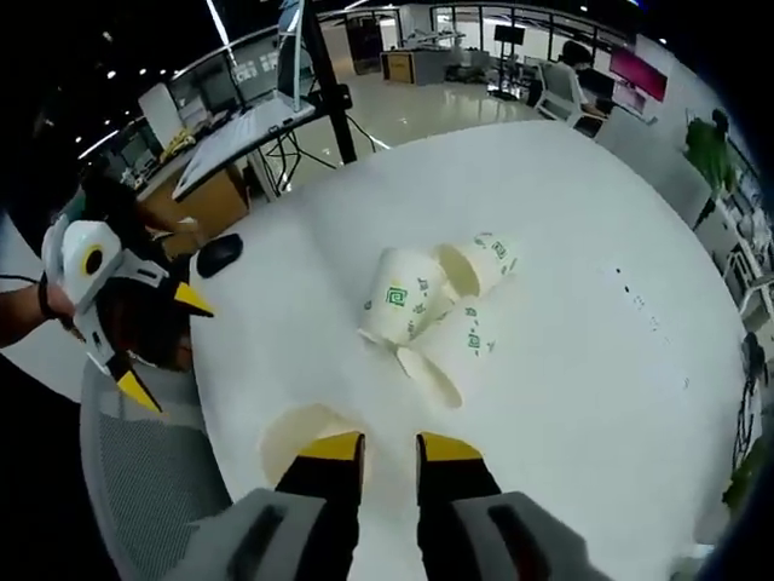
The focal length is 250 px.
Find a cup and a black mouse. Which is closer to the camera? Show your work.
Cup: pixel (477, 265), depth ≈ 22.0 cm
Black mouse: pixel (221, 251), depth ≈ 34.9 cm
Depths: 22.0 < 34.9
Answer: cup
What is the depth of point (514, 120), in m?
2.045
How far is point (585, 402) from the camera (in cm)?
20.3
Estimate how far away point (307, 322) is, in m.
0.289
